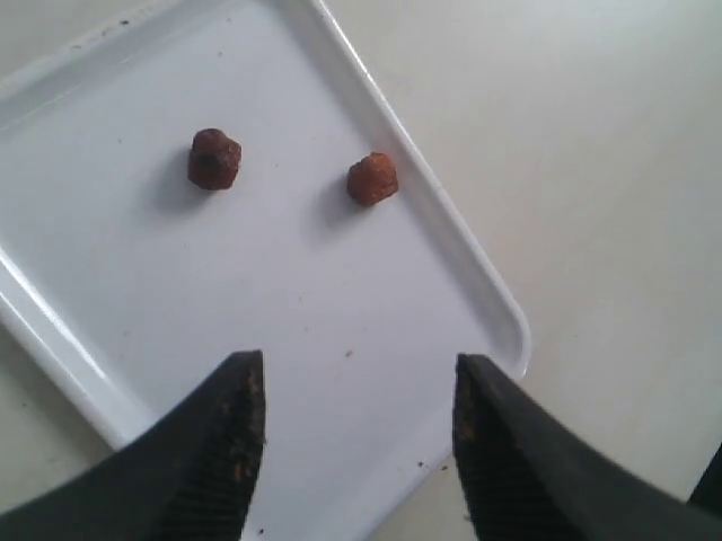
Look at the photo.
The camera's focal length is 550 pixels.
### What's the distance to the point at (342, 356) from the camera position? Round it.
That's 28 cm.

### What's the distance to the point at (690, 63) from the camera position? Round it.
That's 37 cm.

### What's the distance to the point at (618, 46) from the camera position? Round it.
That's 35 cm.

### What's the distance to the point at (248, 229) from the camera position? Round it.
That's 26 cm.

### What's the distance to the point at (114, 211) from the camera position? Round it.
That's 24 cm.

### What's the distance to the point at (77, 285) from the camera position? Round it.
That's 24 cm.

